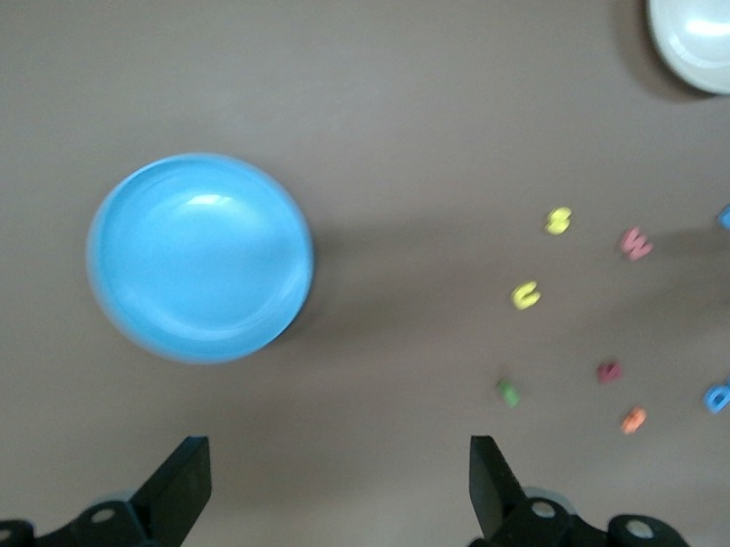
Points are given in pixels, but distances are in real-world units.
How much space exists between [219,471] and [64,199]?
1.064 feet

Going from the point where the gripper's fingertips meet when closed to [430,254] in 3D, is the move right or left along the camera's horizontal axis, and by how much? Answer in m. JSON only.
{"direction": "right", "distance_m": 0.076}

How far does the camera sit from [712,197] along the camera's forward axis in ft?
1.647

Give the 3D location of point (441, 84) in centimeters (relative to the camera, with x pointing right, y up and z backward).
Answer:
(7.2, 19.0, -43.1)

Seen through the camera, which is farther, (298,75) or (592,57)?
(592,57)

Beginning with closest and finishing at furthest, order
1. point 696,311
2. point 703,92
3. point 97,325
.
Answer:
point 97,325, point 703,92, point 696,311

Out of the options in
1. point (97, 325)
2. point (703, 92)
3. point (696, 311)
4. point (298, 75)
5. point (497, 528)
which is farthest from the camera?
point (696, 311)

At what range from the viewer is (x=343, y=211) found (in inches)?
17.57

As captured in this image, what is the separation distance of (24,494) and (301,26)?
0.557 meters

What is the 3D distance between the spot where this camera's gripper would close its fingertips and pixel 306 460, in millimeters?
379

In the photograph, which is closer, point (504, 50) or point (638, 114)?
point (504, 50)

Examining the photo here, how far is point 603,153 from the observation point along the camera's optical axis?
471 mm

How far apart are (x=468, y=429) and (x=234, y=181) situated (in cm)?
38.4

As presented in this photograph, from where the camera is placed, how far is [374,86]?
0.422 m

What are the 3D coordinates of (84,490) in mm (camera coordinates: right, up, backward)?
(-309, -232, -478)

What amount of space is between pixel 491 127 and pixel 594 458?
44.0 centimetres

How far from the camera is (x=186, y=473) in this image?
0.429ft

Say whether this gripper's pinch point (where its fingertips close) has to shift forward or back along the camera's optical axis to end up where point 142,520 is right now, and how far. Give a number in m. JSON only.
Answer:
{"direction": "back", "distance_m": 0.055}

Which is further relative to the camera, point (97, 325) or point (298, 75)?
point (97, 325)

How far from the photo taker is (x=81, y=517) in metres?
0.103

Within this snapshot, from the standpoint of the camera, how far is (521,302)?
0.495 m

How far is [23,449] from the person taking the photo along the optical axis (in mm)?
457

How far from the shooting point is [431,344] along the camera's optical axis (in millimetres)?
495

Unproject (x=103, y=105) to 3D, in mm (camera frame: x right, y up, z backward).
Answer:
(-238, 156, -393)

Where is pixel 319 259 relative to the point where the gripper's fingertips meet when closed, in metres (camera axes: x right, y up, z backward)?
(-0.040, 0.082, -0.290)

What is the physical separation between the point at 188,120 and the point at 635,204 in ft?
1.565

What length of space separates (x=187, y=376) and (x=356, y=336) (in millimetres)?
183
